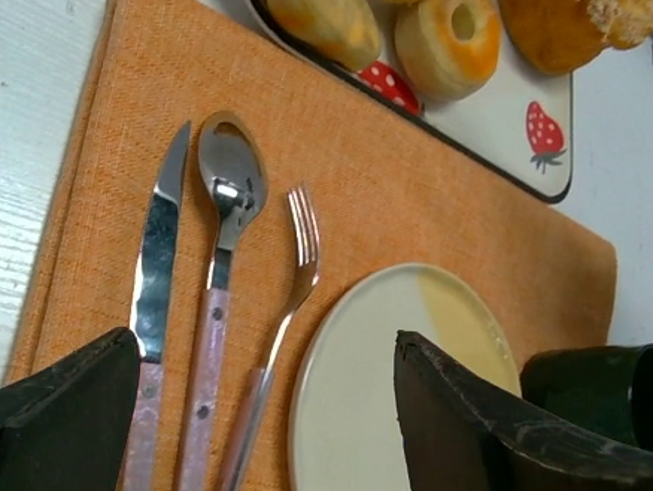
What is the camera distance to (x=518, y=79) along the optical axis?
1.731 ft

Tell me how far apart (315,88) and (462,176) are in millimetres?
134

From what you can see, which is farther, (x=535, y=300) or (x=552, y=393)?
(x=535, y=300)

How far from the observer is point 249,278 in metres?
0.30

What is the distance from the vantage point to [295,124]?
1.104ft

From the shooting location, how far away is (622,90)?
69.6 cm

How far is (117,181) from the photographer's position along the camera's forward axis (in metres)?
0.25

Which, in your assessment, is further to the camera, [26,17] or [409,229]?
[409,229]

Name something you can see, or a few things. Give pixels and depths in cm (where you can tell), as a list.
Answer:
- knife (155, 272): 26.3 cm
- bread ring (458, 30)

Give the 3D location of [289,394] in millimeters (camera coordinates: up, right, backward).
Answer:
(-78, -19, -304)

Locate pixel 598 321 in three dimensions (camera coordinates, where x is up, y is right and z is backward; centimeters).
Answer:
(-6.6, 23.2, -51.1)

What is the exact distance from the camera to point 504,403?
9.6cm

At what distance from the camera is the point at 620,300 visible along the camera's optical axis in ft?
1.98

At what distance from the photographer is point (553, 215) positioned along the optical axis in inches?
19.29

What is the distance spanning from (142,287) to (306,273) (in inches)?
3.63

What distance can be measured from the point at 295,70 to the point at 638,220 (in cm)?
49.5

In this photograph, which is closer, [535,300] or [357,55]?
[357,55]

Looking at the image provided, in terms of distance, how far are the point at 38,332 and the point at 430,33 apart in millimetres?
299
